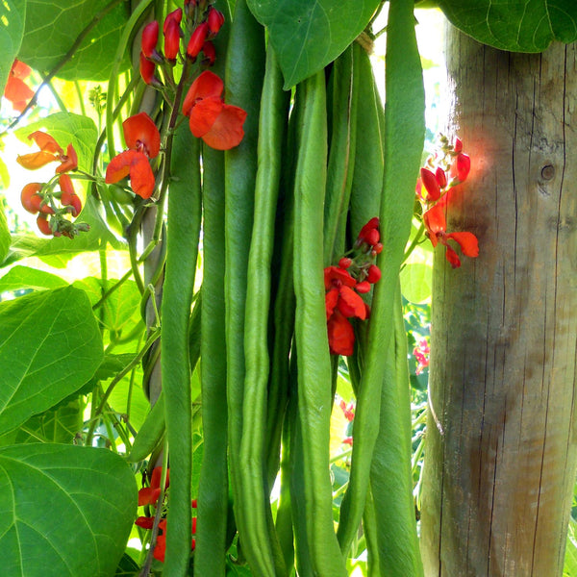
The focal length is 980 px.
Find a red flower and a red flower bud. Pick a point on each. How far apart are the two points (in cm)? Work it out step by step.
Red flower: pixel (137, 155), depth ~ 52.5 cm
Red flower bud: pixel (171, 38), depth ~ 52.0 cm
Offset in the image plane ~ 6.4 cm
Depth offset = 52.5 - 52.0 = 0.5 cm
Total distance = sqrt(offset in the image plane**2 + depth offset**2) = sqrt(6.4**2 + 0.5**2) = 6.4 cm
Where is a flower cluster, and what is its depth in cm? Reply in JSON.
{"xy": [351, 288], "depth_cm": 49.8}
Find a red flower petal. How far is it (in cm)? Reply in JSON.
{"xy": [226, 129], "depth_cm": 51.2}
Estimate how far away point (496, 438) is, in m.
0.60
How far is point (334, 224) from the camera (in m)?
0.52
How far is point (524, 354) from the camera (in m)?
0.60
